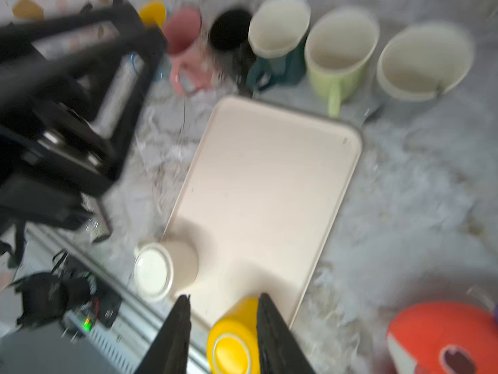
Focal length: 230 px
Prompt: Would a rightward swipe starting at the light green mug at (343, 35), as seen by the camera, head toward the black mug at (229, 29)? Return JSON.
Response: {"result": "no"}

Prompt: To make the black mug at (229, 29)'s bounding box enclose the light green mug at (343, 35) as well, do you extend it on the left or right side? Return JSON.
Response: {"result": "right"}

